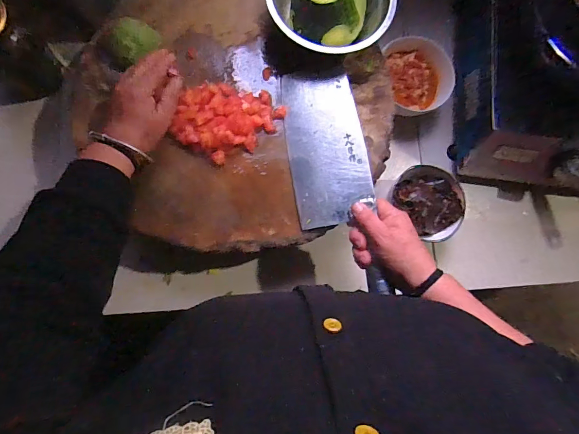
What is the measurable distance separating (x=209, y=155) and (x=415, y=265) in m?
0.272

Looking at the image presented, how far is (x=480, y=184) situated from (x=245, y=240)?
1.378 ft

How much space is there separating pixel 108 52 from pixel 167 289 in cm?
33.7

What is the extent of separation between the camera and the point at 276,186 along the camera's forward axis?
464 mm

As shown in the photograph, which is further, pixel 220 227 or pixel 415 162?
pixel 415 162

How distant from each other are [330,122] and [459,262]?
337 millimetres

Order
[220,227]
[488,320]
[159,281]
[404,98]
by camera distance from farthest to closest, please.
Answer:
1. [404,98]
2. [159,281]
3. [220,227]
4. [488,320]

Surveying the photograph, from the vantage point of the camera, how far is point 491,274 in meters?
0.637

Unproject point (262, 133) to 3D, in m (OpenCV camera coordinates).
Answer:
(-0.036, -0.110, 0.463)

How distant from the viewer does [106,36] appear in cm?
43.7

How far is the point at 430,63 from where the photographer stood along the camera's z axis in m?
0.584

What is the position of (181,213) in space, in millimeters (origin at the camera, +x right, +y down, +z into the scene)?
(-136, -6, 441)

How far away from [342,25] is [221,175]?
0.245 metres

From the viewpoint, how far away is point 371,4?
478mm

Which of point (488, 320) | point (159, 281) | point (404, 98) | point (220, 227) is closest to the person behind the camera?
point (488, 320)

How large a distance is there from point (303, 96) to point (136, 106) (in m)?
0.211

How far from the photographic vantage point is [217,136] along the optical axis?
0.431 meters

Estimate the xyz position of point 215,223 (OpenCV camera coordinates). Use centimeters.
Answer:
(-9.5, 0.7, 44.9)

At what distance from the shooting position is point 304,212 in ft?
1.502

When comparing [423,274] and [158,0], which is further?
[158,0]

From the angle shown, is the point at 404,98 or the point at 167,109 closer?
the point at 167,109

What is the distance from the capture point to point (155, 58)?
1.370 feet

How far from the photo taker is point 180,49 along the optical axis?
456mm
